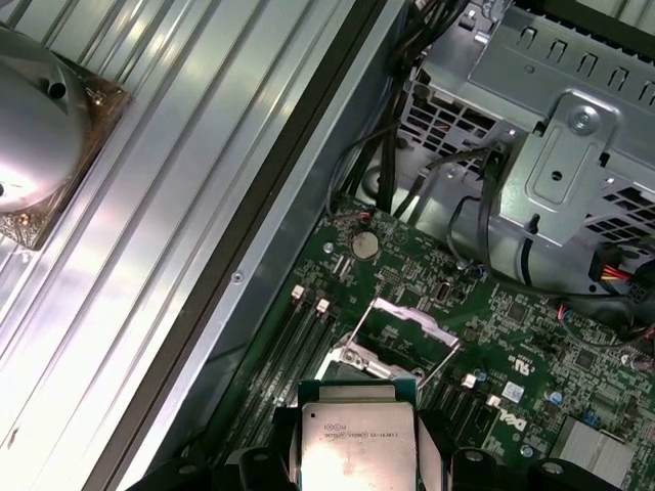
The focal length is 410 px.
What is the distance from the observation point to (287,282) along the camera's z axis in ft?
1.009

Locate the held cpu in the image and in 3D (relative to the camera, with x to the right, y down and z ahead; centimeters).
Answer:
(353, 435), at (1.0, 6.8, 14.9)

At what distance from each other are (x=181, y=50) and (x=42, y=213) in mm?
185

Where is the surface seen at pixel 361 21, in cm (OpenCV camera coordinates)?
(1.5, -9.7, 17.0)

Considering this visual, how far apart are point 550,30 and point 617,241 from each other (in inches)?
6.41

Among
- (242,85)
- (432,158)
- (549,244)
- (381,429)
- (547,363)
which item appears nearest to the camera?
(381,429)

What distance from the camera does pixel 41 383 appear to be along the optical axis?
0.338 metres

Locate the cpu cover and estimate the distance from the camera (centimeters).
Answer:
[422, 319], 29.9 centimeters

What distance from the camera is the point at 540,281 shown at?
31.3 centimetres

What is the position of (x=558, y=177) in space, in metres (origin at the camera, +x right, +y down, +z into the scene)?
(0.133, -0.042, 0.230)

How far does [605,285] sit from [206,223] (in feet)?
1.013

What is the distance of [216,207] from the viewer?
13.65 inches

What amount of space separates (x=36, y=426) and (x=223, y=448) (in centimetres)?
17.1

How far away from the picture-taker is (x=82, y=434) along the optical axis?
33.3 cm

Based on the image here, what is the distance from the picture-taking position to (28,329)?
34.2cm

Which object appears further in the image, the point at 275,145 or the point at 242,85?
the point at 242,85

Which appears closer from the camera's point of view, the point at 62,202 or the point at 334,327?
the point at 334,327

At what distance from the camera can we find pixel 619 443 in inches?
10.99

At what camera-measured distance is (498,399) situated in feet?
0.896
